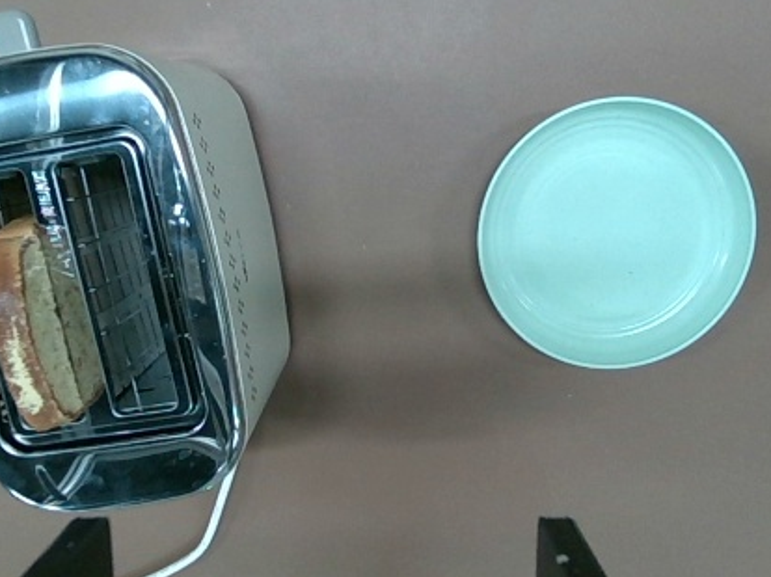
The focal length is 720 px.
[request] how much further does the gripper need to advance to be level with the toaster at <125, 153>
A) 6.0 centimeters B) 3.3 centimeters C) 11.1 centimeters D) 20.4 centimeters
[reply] D)
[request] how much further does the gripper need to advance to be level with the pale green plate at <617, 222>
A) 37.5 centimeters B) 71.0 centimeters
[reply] A)
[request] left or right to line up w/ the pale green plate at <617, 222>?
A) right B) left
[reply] A)
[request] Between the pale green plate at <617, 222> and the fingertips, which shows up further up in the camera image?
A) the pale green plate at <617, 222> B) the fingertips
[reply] A)
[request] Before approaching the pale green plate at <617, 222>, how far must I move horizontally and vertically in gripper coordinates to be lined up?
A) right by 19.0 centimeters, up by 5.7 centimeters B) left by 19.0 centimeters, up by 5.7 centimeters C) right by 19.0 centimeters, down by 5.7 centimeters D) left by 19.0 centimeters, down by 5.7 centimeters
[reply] A)
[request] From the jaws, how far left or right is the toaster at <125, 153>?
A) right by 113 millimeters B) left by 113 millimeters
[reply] B)
